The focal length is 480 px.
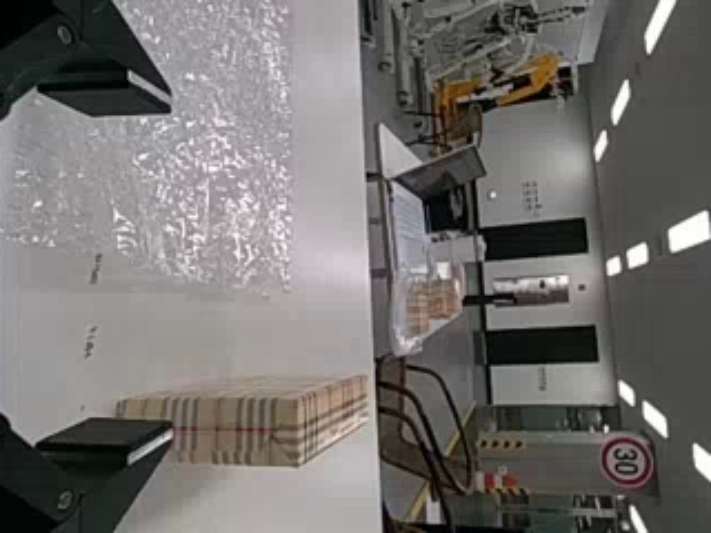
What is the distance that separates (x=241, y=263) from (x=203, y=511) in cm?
16.3

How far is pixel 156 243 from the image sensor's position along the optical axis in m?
0.27

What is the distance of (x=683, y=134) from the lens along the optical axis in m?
4.76

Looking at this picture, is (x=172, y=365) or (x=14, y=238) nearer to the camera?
(x=14, y=238)

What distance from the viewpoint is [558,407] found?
926.0 cm

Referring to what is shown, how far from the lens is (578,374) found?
909.9 cm

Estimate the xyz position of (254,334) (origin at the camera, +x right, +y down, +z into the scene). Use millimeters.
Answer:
(-81, 55, 398)

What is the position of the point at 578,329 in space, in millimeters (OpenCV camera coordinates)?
(4322, 1229, 9011)

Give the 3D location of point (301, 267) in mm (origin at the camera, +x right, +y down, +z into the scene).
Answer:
(-53, 1, 490)

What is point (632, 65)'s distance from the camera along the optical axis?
20.703ft

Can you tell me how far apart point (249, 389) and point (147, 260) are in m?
0.09

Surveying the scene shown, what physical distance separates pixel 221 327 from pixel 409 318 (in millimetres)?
939

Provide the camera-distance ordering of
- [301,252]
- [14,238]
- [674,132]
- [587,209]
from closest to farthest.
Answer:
1. [14,238]
2. [301,252]
3. [674,132]
4. [587,209]

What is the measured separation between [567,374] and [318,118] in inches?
387.16

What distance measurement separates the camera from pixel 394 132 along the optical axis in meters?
4.31

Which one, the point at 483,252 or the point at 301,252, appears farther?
the point at 483,252

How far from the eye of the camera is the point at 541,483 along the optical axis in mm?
7468

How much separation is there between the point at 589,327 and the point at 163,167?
988.9 cm

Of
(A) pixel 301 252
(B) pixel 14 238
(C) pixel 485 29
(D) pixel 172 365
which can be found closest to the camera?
(B) pixel 14 238

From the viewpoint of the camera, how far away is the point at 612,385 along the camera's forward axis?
29.272 feet

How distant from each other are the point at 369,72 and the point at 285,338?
3629mm

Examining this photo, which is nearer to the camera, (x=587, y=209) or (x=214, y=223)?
(x=214, y=223)

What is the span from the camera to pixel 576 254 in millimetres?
8828
